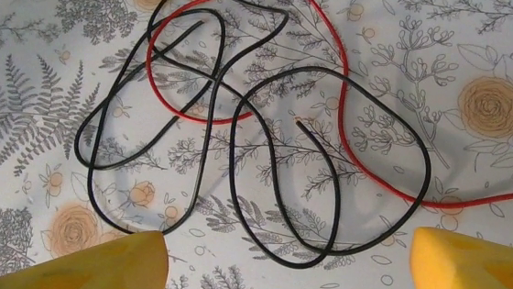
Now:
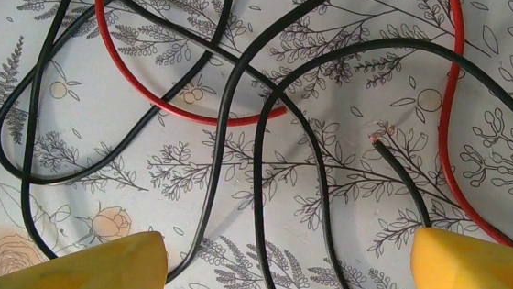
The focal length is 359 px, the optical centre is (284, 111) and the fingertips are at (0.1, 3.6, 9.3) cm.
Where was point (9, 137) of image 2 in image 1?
[83, 142]
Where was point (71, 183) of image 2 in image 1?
[119, 168]
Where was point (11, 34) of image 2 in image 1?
[93, 81]
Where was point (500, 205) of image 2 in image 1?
[377, 161]
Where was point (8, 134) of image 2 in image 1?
[83, 140]
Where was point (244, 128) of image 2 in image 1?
[227, 126]
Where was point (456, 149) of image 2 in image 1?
[349, 130]
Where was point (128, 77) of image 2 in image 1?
[161, 100]
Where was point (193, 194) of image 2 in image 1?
[195, 169]
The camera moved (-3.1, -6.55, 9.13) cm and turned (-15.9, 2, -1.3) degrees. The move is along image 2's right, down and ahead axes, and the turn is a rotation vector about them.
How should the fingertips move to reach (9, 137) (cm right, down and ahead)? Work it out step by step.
Match in image 1: (83, 142)
Lens distortion: small
With the camera's turn undone = (83, 142) rotated by (15.9, -2, 1.3) degrees = (63, 36)
Shift in y = 36 − 137 = -101 px
Pixels from centre = 36 − 111 = -75 px
Depth = (focal length × move down − pixels from centre × move ahead) / shift = (359 × (-6.55) − (-75) × 9.13) / (-101) = (-2351.45 − (-684.75)) / (-101) = -1666.7 / (-101) = 16.5 cm
Right of the camera ≈ -12.9 cm
Down from the camera ≈ 1.2 cm
Offset = (right, down, depth) − fingertips = (-12.9, 1.2, 16.5) − (0.1, 3.6, 9.3) = (-13.0, -2.4, 7.2) cm
Would closing now pinch that exact spot? no
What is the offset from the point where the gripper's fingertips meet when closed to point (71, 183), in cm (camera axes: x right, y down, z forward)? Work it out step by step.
Match in image 1: (119, 168)
Lens distortion: small
With the camera's turn undone = (119, 168) rotated by (15.9, -2, 1.3) degrees = (104, 64)
Shift in y = 64 − 183 = -119 px
Pixels from centre = 64 − 111 = -47 px
Depth = (focal length × move down − pixels from centre × move ahead) / shift = (359 × (-6.55) − (-47) × 9.13) / (-119) = (-2351.45 − (-429.11)) / (-119) = -1922.34 / (-119) = 16.2 cm
Right of the camera ≈ -9.8 cm
Down from the camera ≈ 3.2 cm
Offset = (right, down, depth) − fingertips = (-9.8, 3.2, 16.2) − (0.1, 3.6, 9.3) = (-9.9, -0.4, 6.9) cm
Would closing now pinch that exact spot? no
